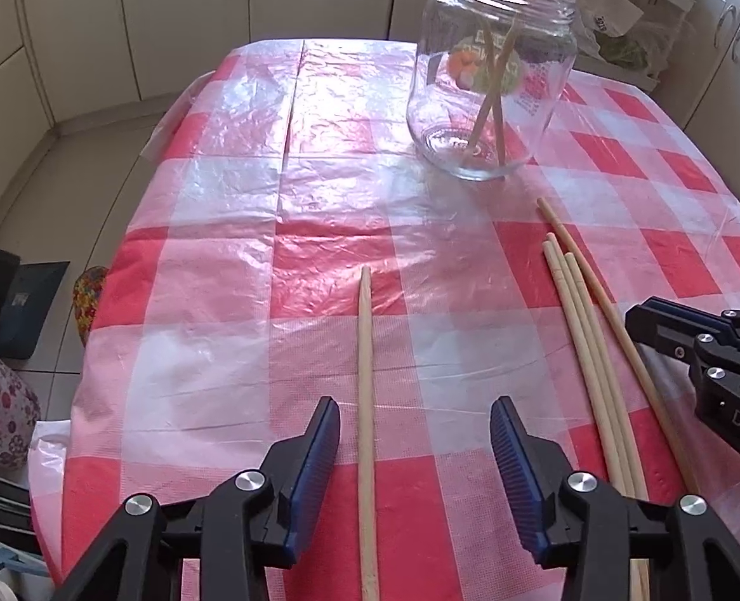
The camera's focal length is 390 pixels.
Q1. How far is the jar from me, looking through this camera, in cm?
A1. 16.3

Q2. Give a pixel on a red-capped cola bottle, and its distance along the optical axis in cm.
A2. not in the image

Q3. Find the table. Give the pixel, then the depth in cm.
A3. (301, 162), 21.2 cm

